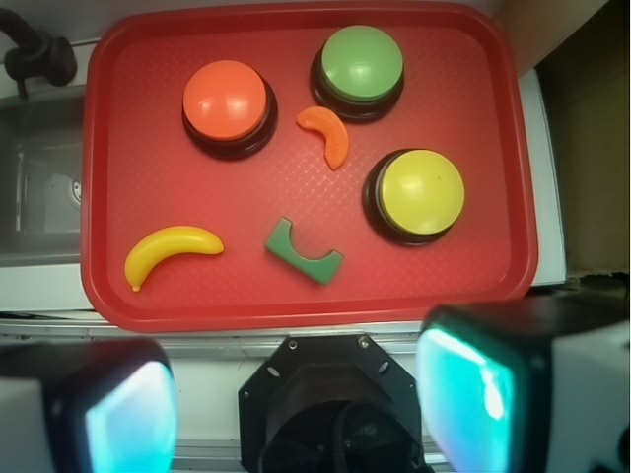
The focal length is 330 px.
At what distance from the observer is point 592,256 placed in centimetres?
27.7

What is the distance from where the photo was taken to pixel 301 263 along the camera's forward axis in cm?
26.5

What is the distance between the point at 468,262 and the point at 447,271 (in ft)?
0.073

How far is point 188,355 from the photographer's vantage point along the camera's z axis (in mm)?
281

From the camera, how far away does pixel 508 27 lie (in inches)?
11.40

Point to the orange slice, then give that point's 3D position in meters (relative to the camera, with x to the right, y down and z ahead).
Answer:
(327,135), at (0.025, -0.093, 0.286)

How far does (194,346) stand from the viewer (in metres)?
0.282

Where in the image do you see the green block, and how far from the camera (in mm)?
(300, 262), 265 mm

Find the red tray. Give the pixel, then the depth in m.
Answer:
(297, 305), 0.285 m

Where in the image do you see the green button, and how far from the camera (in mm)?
(363, 65), 264 mm

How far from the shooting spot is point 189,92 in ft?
0.865

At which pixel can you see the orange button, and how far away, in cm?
(226, 102), 26.1 cm

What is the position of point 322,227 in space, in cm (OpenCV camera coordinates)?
(2.1, -1.3, 29.2)

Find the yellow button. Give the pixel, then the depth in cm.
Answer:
(423, 193), 26.2 cm

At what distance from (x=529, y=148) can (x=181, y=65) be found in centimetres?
34.7

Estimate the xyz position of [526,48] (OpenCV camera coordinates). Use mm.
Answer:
(214, -181, 281)

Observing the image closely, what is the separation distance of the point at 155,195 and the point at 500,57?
354mm

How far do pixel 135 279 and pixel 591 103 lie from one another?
43.0 cm

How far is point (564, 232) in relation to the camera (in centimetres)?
29.8

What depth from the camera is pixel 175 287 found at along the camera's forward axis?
0.941ft
